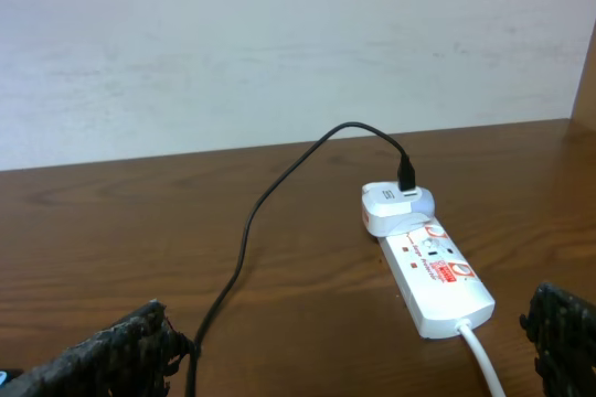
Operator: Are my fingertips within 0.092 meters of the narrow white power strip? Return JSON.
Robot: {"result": false}
